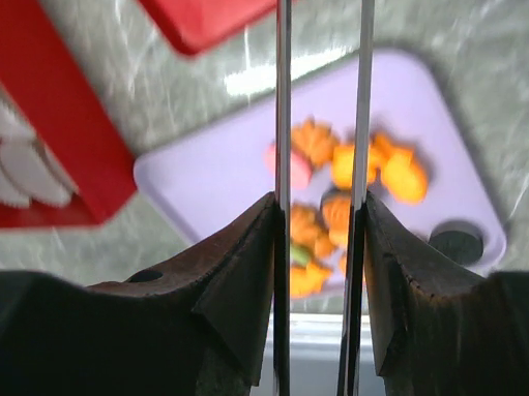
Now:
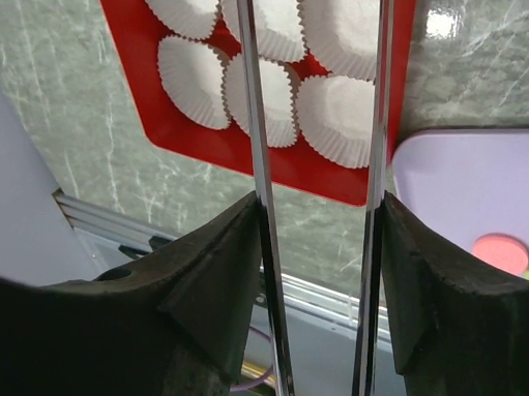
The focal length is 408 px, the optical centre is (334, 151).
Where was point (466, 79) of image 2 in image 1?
[144, 112]
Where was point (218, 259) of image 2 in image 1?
on the gripper
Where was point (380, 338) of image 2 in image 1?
hidden
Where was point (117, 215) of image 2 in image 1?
hidden
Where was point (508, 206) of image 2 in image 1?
[231, 193]
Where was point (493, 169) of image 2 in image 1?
[202, 169]
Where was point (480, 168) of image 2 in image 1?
[195, 171]
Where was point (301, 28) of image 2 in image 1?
hidden
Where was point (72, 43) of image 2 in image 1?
out of view
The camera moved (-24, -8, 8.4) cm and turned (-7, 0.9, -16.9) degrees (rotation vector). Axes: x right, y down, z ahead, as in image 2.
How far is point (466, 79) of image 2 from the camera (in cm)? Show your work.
In image 1: (144, 112)
Lens distortion: small
Corrected for the turn = (144, 112) rotated by (7, -0.9, 16.9) degrees = (159, 4)
Shift in x = 159 − 466 = -307 px
Pixels from centre = 159 − 334 = -175 px
Depth = (focal length × move right − pixels from centre × move ahead) ÷ shift = (408 × (-24) − (-175) × 8.4) ÷ (-307) = (-9792 − (-1470)) ÷ (-307) = -8322 ÷ (-307) = 27.1 cm
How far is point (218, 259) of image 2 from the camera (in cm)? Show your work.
In image 1: it moves with the camera, so can't triangulate
Depth by eye ≈ 9.2 cm
